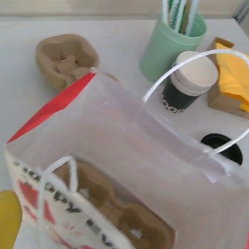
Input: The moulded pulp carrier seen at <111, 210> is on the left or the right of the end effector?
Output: Going by the photo, left.
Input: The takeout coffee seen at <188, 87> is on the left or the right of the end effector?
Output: Going by the photo, right.
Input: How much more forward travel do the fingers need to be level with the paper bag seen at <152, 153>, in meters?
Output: 0.183 meters forward.
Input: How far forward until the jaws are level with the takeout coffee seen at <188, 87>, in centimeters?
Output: 39.2 centimeters in the pointing direction.
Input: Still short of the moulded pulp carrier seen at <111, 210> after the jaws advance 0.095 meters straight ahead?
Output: yes
